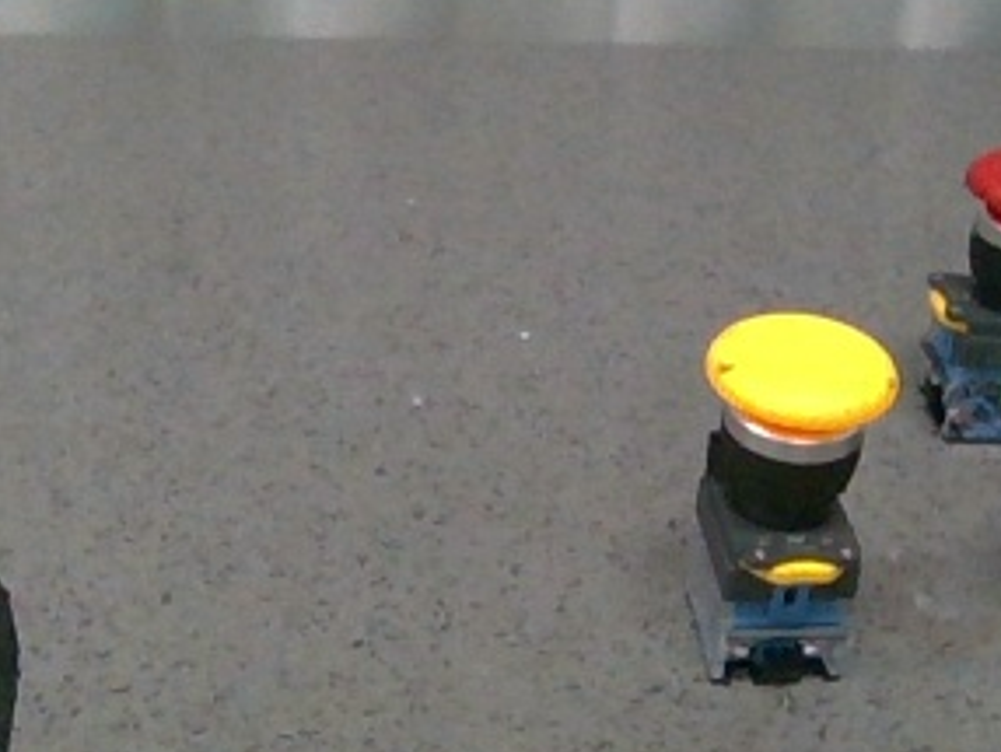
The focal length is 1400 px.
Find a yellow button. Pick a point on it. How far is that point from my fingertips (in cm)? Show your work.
Where the fingertips would meet: pixel (562, 613), depth ≈ 10.2 cm
Yellow button: pixel (803, 376), depth ≈ 27.6 cm
Ahead = object depth - fingertip depth = 27.6 - 10.2 = 17.4 cm
Right of the fingertips ≈ 6.3 cm
Down from the fingertips ≈ -1.0 cm
Total distance = √(ahead² + right² + down²) = √(17.4² + 6.3² + (-1.0)²) = 18.5 cm
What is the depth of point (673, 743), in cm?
29.0
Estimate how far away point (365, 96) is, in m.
0.624
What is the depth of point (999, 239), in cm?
36.2
